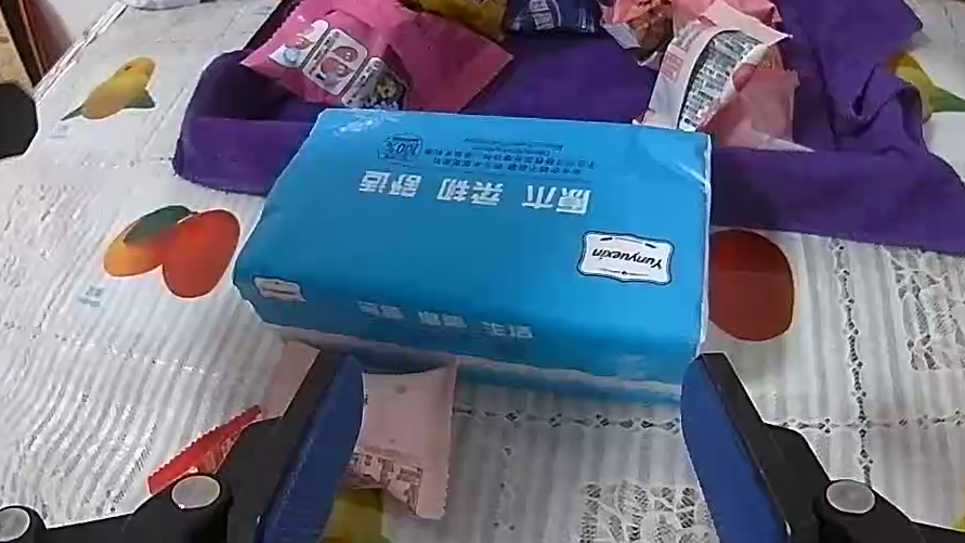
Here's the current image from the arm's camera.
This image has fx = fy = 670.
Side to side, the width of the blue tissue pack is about 9 centimetres.
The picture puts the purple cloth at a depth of 24 centimetres.
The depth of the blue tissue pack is 20 centimetres.
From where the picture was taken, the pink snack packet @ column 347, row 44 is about 29 centimetres away.
